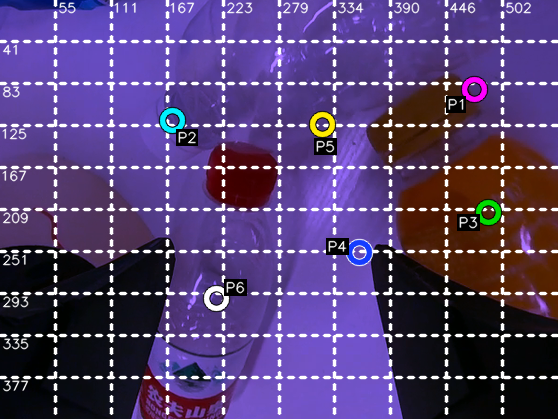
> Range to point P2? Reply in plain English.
Point P2 sits 0.16 m from the camera.
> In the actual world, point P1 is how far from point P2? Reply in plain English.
The distance separating point P1 and point P2 is roughly 0.13 m.
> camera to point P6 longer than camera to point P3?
yes
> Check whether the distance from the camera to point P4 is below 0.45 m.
yes
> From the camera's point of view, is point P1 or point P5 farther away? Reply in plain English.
Comparing point P1 and point P5, the more distant object is point P5.
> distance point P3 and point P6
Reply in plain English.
The segment joining point P3 and point P6 has a length of 0.14 m.
